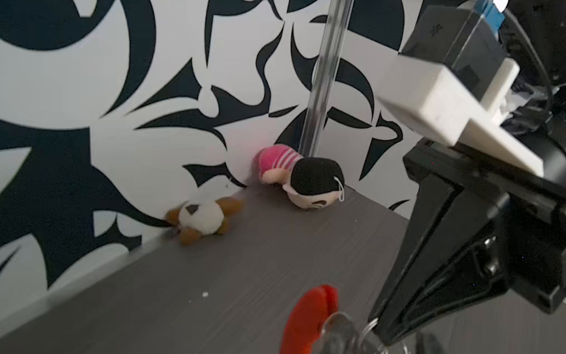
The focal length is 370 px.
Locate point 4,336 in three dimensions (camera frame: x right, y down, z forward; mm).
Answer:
(-269, 148, 481)

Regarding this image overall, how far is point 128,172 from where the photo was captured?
0.57 m

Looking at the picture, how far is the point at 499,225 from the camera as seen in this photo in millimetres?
164

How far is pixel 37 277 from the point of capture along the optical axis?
53.2cm

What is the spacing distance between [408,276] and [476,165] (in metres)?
0.07

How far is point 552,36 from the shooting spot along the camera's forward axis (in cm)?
16.8

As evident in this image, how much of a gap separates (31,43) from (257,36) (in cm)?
32.0

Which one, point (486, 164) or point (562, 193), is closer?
point (562, 193)

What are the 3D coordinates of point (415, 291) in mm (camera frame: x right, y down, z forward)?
(65, 52, 174)

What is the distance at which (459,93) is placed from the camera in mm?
130

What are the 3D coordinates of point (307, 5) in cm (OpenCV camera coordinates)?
(5.0, -31.2, 71.4)

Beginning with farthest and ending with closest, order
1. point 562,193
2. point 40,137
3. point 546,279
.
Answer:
point 40,137 > point 546,279 > point 562,193

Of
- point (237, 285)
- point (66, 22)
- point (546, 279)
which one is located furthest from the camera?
point (237, 285)

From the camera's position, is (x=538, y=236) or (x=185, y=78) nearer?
(x=538, y=236)

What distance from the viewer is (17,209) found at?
18.91 inches

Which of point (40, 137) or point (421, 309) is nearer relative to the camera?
point (421, 309)

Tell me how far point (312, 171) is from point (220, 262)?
212 mm

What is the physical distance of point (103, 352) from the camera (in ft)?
1.56

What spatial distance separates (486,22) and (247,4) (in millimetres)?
528

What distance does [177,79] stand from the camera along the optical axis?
565mm

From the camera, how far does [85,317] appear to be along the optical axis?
0.51m

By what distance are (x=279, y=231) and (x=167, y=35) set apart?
333 millimetres

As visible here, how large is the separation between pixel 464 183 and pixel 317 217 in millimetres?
555
